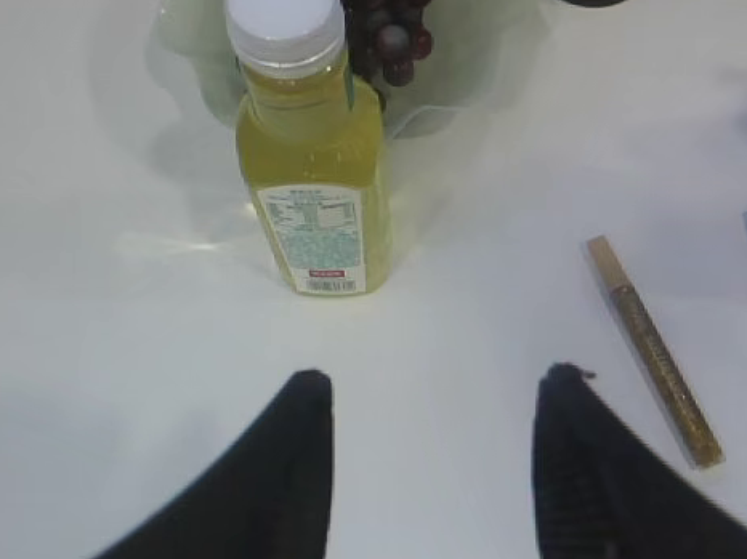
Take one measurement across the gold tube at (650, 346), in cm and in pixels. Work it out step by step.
Actual span: about 13.0 cm
Edge pixels: (595, 239), (712, 465)
Span in pixels = sqrt((712 - 595)^2 + (465 - 239)^2) = 254 px
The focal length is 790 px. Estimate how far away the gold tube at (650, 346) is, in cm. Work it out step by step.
Distance from the camera = focal length * actual span / span in pixels = 790 * 13.0 / 254 = 40.4 cm
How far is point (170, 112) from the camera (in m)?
0.491
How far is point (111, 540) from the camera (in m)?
0.378
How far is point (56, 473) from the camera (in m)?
0.393
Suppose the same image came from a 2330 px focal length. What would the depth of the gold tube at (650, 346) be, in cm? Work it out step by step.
Distance from the camera = focal length * actual span / span in pixels = 2330 * 13.0 / 254 = 119.3 cm
